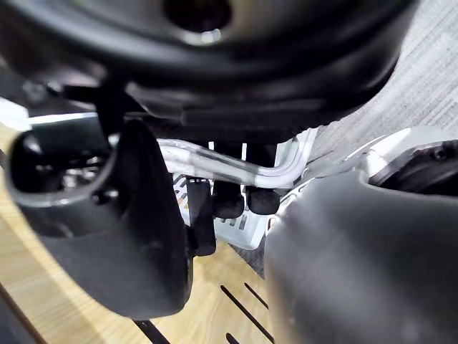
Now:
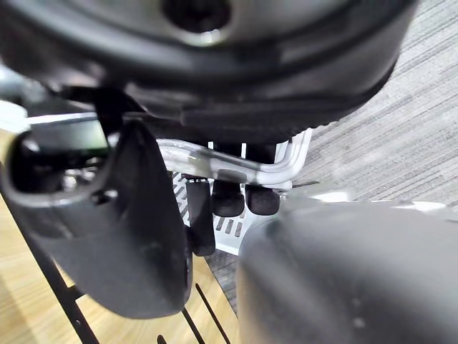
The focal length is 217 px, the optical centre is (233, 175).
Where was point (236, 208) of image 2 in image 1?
on the gripper
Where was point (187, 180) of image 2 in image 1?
on the gripper
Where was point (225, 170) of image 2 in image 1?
moved
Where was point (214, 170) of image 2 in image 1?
moved
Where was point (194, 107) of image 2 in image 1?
on the gripper
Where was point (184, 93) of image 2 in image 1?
on the gripper
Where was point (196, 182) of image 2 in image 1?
on the gripper
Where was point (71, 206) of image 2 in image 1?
on the gripper
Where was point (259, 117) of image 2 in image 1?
on the gripper
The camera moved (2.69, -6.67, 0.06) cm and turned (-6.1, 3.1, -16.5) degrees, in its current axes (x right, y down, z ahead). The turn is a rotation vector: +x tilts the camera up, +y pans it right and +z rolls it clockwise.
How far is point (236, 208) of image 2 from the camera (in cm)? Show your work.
Match in image 1: it moves with the camera, so can't triangulate
Depth by eye: about 12.7 cm
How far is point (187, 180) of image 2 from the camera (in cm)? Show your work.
Match in image 1: it moves with the camera, so can't triangulate
Depth by eye: about 11.9 cm
